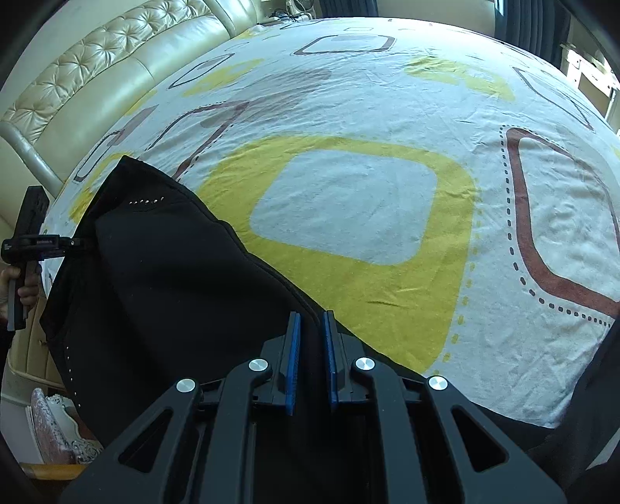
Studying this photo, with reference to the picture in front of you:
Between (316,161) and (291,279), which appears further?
(316,161)

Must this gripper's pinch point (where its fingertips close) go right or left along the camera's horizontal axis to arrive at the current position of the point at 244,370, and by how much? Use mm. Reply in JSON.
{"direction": "left", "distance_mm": 25}

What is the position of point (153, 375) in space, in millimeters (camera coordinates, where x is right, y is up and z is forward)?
(-117, -86, 131)

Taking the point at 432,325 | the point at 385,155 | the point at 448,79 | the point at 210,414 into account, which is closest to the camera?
the point at 210,414

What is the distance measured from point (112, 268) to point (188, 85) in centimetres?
67.4

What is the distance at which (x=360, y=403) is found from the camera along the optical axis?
65mm

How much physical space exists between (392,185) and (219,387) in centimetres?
17.6

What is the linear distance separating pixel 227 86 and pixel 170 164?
26.2 cm

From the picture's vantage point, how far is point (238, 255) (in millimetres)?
160

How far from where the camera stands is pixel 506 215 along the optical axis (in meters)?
0.143

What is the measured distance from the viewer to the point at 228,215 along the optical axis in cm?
19.7

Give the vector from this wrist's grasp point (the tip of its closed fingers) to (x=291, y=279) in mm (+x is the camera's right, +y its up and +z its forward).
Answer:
(-15, 23, 29)

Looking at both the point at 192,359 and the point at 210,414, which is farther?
the point at 192,359

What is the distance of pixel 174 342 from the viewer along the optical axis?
5.50 inches

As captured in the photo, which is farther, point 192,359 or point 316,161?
point 316,161

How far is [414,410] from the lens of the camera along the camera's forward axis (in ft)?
0.206

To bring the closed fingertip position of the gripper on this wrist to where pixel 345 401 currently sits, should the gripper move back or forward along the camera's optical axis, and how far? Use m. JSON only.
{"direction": "back", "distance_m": 0.064}

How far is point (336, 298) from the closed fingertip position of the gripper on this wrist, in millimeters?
26

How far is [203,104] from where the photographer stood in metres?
0.370

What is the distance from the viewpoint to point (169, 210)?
0.200m

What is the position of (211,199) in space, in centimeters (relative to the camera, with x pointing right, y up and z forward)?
(-9.8, 5.8, 21.2)

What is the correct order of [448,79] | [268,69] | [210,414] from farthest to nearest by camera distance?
[268,69]
[448,79]
[210,414]

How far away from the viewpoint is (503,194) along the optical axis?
151 millimetres

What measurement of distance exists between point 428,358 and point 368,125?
223 mm

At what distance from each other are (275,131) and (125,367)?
0.282m

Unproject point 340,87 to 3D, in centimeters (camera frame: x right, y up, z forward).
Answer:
(4.1, 24.6, 27.6)

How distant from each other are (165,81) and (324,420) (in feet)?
4.131
